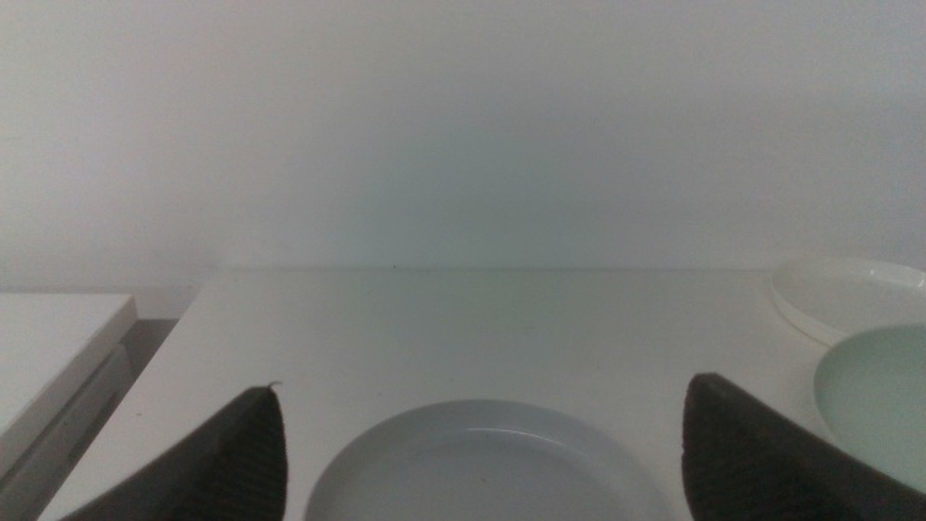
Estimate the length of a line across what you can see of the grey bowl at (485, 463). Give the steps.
Actual size ≈ 17.0 cm
Edges: (333, 460), (635, 460)
Apparent size = 635 − 333 = 302 px
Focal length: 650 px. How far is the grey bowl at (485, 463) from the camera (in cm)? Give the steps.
Depth = focal length × actual size / apparent size = 650 × 17.0 / 302 = 36.6 cm
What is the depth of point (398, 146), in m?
0.61
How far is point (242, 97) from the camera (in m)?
0.58
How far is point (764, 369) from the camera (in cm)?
48.9
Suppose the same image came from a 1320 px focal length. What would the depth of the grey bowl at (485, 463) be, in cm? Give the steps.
Depth = focal length × actual size / apparent size = 1320 × 17.0 / 302 = 74.3 cm
